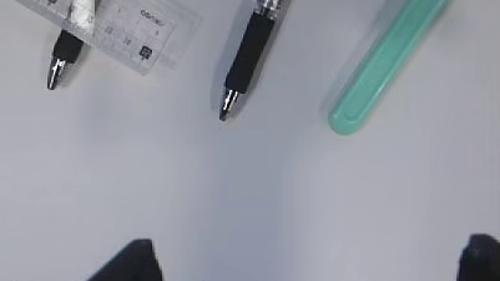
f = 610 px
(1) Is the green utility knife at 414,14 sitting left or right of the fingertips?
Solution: right
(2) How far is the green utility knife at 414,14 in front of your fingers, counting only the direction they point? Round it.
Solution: ~7 inches
